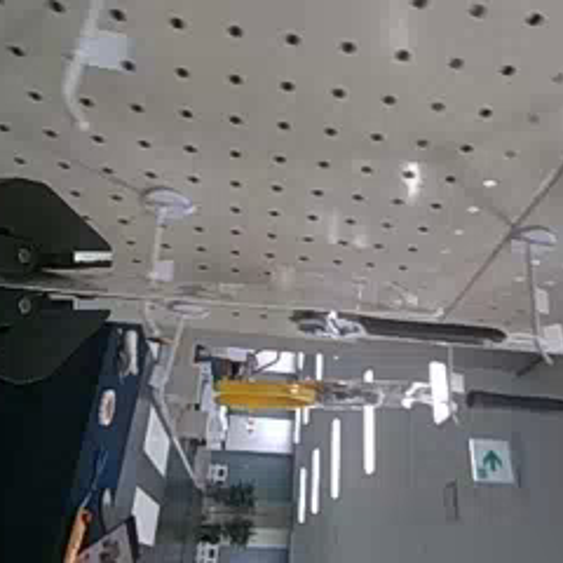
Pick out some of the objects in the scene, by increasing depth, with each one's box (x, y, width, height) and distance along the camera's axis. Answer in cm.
- white metal pegboard hook: [61, 0, 68, 131]; 26.6 cm
- white metal pegboard hook: [141, 188, 56, 94]; 37.2 cm
- white metal pegboard hook: [511, 225, 45, 139]; 39.9 cm
- yellow handled tool: [218, 380, 99, 31]; 47.5 cm
- green potted plant: [223, 516, 30, 31]; 578.4 cm
- green potted plant: [209, 483, 47, 28]; 599.5 cm

